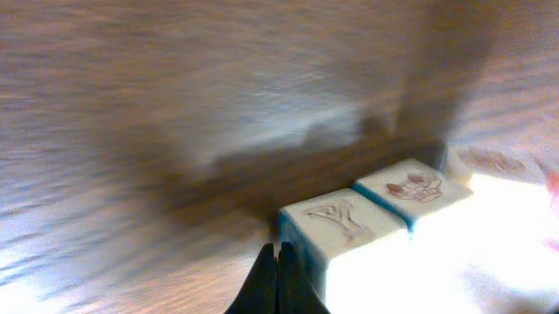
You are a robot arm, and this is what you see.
Operator: Point (485,23) is it farther from camera than point (62,162)? Return JSON.
Robot: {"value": true}
Operator: what depth is point (389,23) at
I need it in millimeters. Return JSON.
Robot: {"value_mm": 92}
Operator: What is the distance between the camera and point (127,228) in millimeters? Return JSON.
Robot: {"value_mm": 79}
Operator: I'd like to know the distance between point (127,228) and point (263,124). I need it in millimeters. Return JSON.
Robot: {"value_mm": 49}
